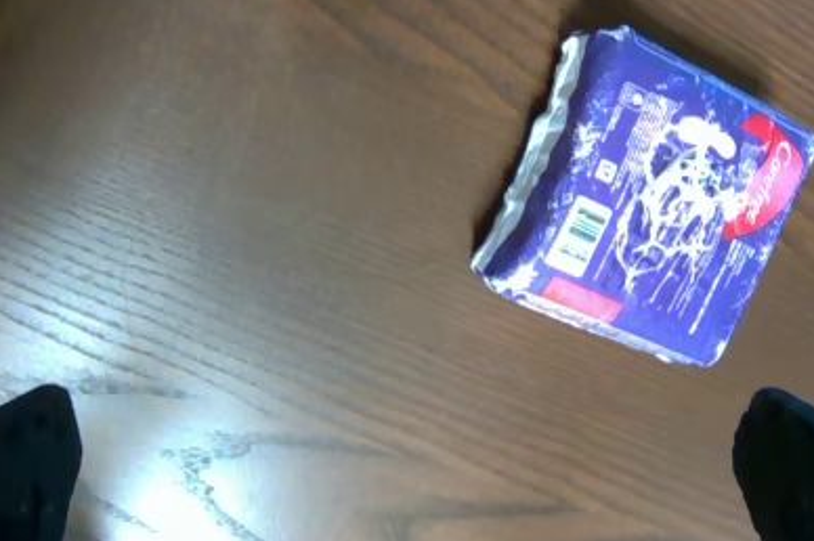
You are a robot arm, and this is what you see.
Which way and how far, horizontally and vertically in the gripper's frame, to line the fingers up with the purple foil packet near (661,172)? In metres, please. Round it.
0.11 m right; 0.05 m down
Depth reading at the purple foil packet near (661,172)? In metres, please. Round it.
about 0.30 m
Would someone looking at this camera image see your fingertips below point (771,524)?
no
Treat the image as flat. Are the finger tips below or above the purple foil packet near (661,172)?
below
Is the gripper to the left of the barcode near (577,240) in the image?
yes
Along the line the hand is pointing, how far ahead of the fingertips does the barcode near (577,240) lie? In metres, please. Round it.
about 0.19 m
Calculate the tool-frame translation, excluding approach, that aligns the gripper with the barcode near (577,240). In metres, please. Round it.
0.08 m right; 0.08 m down
